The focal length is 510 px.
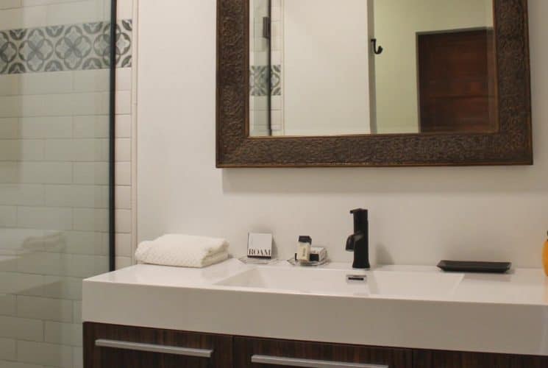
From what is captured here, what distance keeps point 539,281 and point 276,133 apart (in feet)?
3.05

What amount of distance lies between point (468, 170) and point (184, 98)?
40.9 inches

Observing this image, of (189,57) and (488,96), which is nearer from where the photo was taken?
(488,96)

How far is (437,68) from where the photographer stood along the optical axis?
1632mm

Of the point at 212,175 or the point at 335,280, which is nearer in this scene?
the point at 335,280

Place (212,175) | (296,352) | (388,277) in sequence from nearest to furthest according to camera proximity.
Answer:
(296,352)
(388,277)
(212,175)

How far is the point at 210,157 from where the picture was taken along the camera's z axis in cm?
188

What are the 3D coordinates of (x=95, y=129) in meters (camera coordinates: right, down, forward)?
(-0.67, -0.20, 1.89)

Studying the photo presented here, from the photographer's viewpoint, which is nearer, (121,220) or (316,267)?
(316,267)

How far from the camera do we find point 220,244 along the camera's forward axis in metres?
1.74

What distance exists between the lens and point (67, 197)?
1.72 meters

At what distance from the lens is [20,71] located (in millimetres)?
1499

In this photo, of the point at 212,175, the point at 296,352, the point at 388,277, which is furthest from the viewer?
the point at 212,175

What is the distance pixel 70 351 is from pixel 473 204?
1416mm

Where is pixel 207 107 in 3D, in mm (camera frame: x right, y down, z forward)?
(-248, -285, 1882)

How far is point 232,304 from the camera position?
1.32 meters

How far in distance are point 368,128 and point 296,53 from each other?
0.37 m

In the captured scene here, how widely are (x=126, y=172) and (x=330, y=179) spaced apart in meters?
0.80

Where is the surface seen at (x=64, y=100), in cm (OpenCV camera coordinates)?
(-71, -28, 171)

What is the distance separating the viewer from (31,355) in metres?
1.55

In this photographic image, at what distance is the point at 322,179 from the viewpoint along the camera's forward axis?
175cm

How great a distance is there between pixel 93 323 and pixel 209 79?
3.07 ft

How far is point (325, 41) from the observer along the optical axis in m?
1.74
